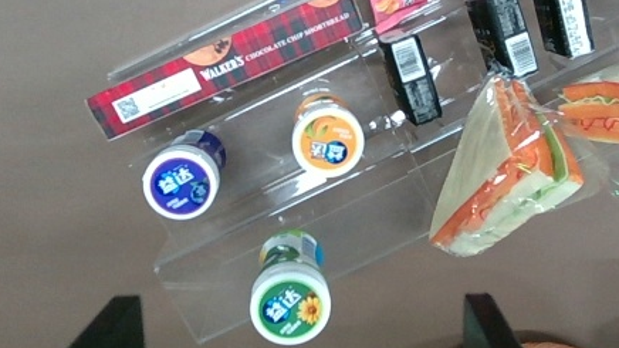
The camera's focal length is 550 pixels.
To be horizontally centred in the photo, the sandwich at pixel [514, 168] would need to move left.
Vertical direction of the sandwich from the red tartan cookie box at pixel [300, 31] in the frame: down
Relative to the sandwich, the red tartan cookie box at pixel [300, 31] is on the left in the image.
